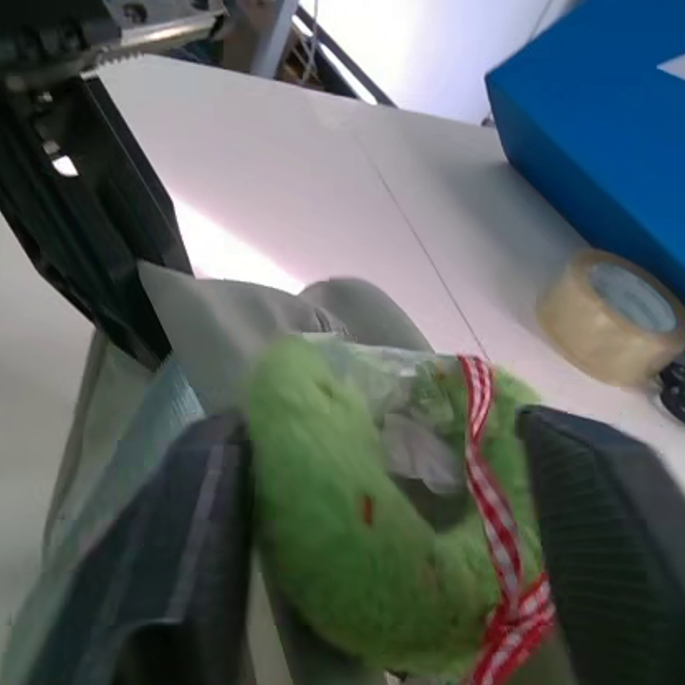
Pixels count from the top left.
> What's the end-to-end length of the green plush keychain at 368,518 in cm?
5.4cm
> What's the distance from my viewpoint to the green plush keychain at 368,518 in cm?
8.8cm
